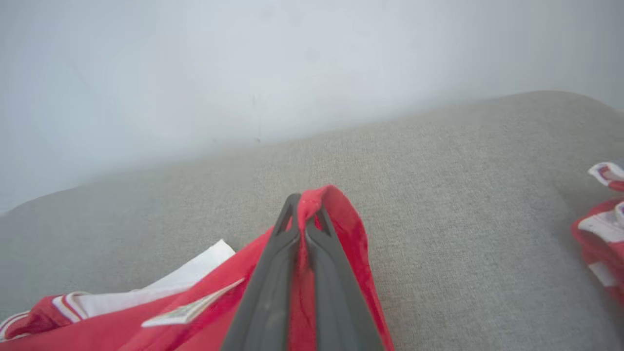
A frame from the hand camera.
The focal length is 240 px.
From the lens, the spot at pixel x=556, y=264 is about 17.5 cm away.
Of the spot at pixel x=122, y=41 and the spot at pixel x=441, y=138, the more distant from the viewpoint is the spot at pixel x=122, y=41.
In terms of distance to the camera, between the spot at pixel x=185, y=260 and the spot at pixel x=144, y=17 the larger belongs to the spot at pixel x=144, y=17.
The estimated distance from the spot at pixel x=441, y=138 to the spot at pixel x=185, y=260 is 31.1 cm.
